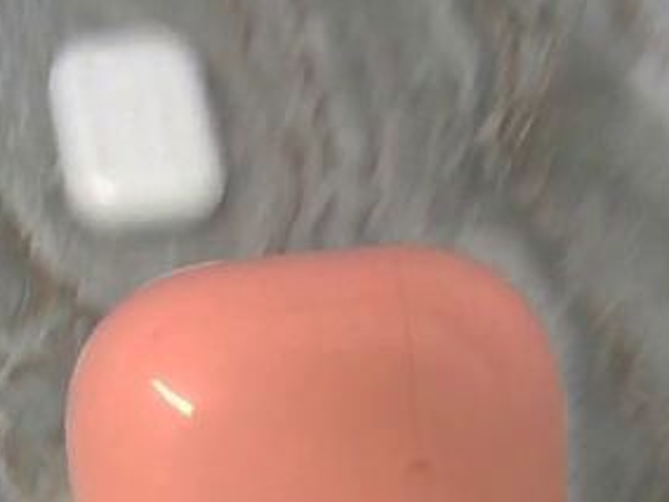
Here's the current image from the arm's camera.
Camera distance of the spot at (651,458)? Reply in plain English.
It's 27.3 cm away.
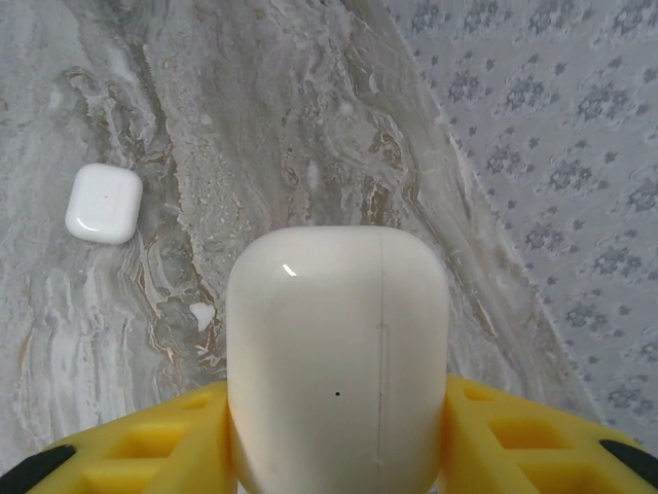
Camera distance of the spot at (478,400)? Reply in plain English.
It's 8.0 cm away.
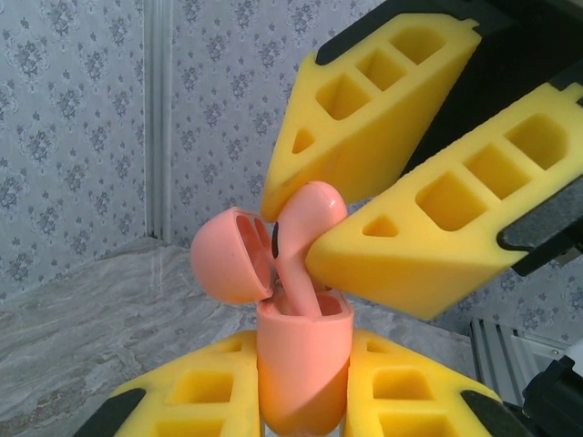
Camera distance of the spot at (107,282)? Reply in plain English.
It's 64.0 cm away.
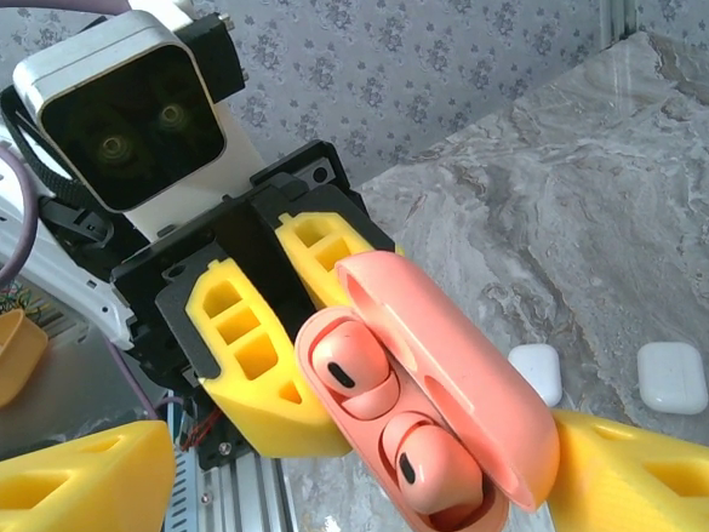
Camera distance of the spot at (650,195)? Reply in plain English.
It's 51.5 cm away.
